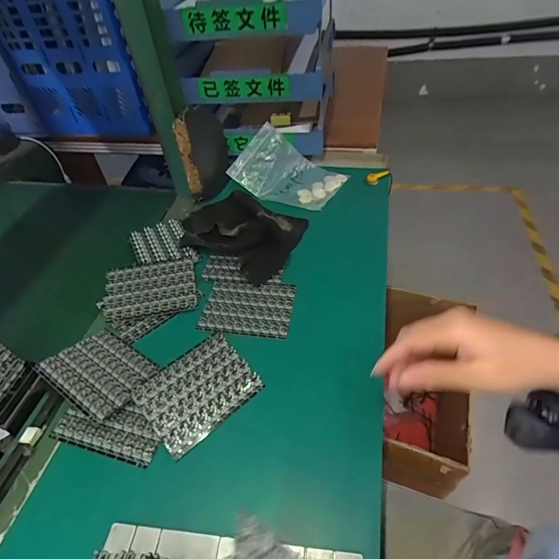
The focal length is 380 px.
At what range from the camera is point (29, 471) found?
1.158ft

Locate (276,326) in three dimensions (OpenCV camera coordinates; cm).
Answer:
(-0.3, 5.5, 44.7)

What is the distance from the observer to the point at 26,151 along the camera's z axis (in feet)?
2.703

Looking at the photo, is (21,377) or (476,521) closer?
(21,377)

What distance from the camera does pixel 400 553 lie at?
0.487 meters

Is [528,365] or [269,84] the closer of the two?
[528,365]

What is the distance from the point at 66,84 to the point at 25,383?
641mm

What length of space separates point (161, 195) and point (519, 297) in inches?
62.34

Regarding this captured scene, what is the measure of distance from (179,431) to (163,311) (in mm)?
157

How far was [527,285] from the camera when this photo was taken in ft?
5.227

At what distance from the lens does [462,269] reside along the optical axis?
1691 millimetres

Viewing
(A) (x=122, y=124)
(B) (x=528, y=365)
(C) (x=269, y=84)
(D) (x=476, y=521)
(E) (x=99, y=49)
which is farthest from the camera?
(A) (x=122, y=124)

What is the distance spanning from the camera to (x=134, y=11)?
1.483 ft

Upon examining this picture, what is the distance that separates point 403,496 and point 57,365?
0.474m

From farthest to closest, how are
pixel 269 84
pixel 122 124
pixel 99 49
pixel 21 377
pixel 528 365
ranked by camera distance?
1. pixel 122 124
2. pixel 99 49
3. pixel 269 84
4. pixel 21 377
5. pixel 528 365

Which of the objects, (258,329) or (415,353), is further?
(258,329)

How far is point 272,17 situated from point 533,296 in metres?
1.505

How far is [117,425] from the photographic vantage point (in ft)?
1.235

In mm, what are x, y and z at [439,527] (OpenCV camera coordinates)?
(206, 320, 493)

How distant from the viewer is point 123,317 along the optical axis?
1.520 feet

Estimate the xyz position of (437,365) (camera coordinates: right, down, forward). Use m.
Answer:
(0.122, 0.067, 0.295)

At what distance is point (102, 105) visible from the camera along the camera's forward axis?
78.2 cm

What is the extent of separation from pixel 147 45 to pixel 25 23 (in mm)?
413
